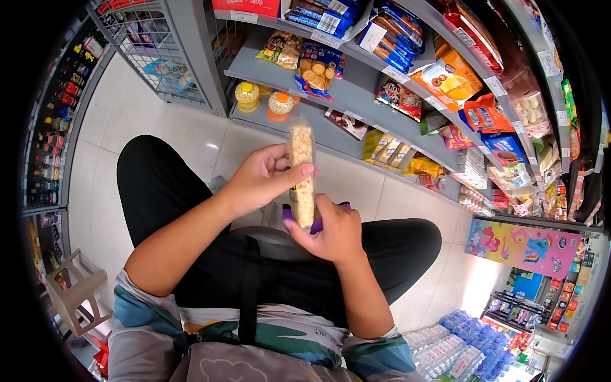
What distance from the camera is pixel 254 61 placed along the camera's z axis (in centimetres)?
42.5

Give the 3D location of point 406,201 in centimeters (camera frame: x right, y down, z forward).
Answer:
(49.8, 5.7, 104.6)

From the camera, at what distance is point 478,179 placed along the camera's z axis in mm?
703

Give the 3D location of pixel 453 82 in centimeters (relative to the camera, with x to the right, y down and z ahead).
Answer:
(26.6, -21.8, 27.5)

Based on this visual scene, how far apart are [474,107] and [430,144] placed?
1.044ft

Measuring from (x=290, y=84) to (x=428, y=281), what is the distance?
1453 mm

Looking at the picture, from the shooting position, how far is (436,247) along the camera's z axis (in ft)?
1.360

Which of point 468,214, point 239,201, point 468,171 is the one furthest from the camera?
point 468,214

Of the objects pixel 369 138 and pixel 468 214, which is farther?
pixel 468 214

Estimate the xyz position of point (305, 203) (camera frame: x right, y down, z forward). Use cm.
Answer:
(-2.1, 1.7, 28.0)

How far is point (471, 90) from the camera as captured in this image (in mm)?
276

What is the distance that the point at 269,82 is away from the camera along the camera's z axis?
0.446 meters

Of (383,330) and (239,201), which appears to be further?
(383,330)

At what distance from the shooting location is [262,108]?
2.253 feet

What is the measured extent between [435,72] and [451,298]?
2.037 m

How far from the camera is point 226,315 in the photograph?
25.8 cm

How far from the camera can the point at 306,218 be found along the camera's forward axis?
0.961 ft

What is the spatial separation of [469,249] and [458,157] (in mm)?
1163

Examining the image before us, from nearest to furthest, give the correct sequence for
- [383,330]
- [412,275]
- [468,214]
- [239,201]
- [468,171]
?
[239,201], [383,330], [412,275], [468,171], [468,214]

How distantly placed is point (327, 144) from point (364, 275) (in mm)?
589

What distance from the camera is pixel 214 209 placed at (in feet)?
0.764

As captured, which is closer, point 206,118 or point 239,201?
point 239,201

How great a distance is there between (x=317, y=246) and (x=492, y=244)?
165.6 centimetres
